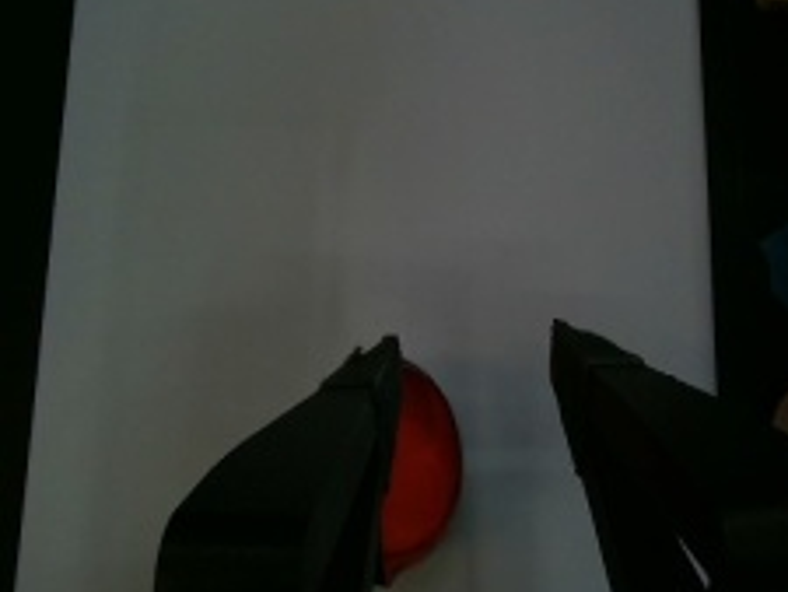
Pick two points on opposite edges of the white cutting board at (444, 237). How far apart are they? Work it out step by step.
Physical size ~ 27.4 cm
Opposite edges: (54, 222), (705, 248)
Size in the image = sqrt((705 - 54)**2 + (248 - 222)**2) = 652 px
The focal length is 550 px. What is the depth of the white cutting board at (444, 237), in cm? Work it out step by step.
Distance from the camera = focal length * physical size / size in the image = 550 * 27.4 / 652 = 23.1 cm
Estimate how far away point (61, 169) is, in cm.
23.2
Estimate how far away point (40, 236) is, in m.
0.229
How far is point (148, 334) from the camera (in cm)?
22.3
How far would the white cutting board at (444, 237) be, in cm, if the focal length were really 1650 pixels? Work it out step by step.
Distance from the camera = focal length * physical size / size in the image = 1650 * 27.4 / 652 = 69.3 cm
